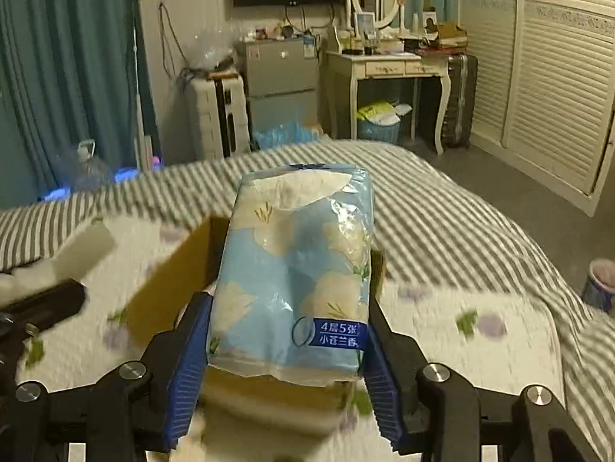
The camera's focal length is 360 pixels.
Operator: Turning the picture 90 degrees clockwise into portrait, which half would hold the wardrobe @ (x=556, y=30), the bottom or top?
Robot: Bottom.
Operator: If something is placed just left of the wardrobe @ (x=556, y=30) in the picture, is it on the side of the wardrobe @ (x=556, y=30) that faces the blue flowered tissue pack @ (x=294, y=278)?
Robot: Yes.
